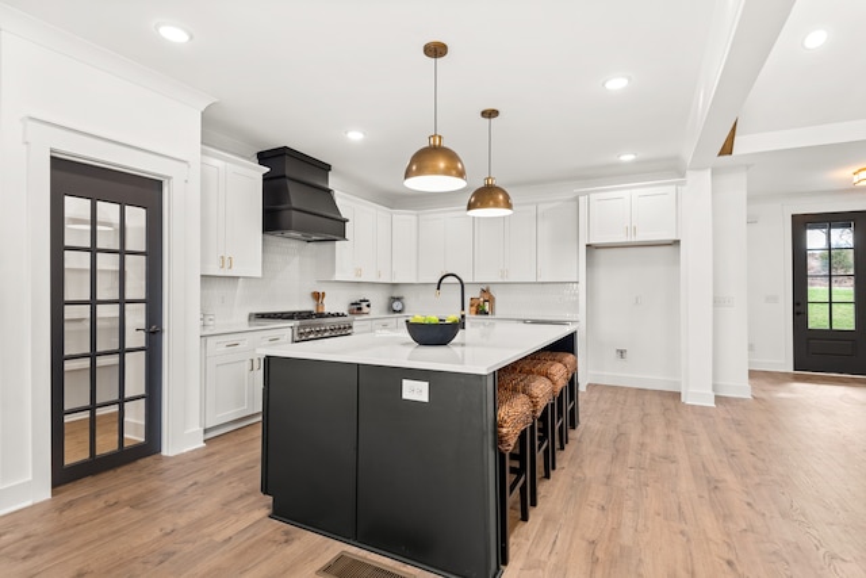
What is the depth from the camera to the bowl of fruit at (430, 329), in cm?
253.9
